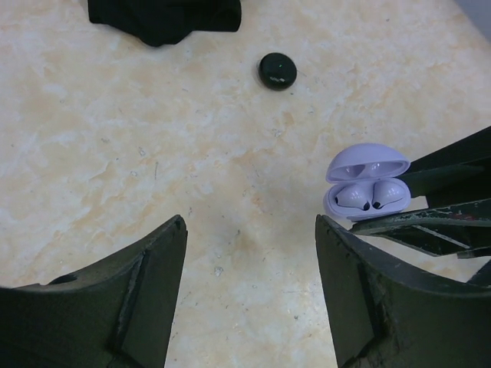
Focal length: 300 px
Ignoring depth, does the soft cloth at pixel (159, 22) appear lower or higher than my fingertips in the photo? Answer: higher
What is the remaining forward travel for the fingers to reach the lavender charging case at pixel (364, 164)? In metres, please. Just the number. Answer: 0.033
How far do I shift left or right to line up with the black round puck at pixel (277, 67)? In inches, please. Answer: 1.2 to the right
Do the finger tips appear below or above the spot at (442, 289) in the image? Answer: above
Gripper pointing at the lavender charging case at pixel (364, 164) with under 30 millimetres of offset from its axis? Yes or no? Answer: no
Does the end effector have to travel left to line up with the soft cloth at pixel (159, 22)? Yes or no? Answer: yes
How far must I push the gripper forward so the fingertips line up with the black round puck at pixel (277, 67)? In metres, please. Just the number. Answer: 0.260
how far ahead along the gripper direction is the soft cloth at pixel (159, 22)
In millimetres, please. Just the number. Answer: 262
